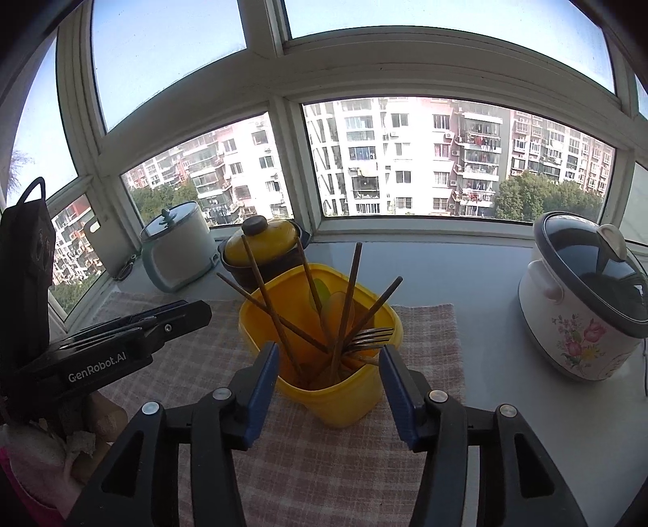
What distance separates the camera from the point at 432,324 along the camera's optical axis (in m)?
0.348

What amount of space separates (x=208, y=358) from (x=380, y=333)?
0.299 meters

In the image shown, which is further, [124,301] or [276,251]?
[124,301]

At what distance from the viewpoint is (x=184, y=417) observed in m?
0.066

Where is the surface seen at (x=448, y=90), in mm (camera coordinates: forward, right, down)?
(310, 221, -348)

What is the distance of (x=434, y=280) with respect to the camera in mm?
419

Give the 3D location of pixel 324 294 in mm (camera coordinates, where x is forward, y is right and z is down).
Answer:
(272, -2, 13)

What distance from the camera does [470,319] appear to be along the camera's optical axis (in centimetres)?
34.1

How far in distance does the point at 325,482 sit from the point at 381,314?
19.8 centimetres

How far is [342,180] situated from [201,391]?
497 mm

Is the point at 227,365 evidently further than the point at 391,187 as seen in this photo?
No

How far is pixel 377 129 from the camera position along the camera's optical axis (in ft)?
1.402

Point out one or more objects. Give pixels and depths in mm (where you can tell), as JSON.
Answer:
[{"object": "pale windowsill counter", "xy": [446, 276], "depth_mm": 424}, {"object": "flowered white rice cooker", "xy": [583, 296]}, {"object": "glass", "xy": [405, 158]}]

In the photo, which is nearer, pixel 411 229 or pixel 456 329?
pixel 456 329

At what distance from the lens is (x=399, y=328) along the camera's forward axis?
195 mm

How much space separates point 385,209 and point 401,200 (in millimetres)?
43

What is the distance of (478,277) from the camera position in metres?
0.404

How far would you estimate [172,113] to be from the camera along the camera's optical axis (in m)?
0.396
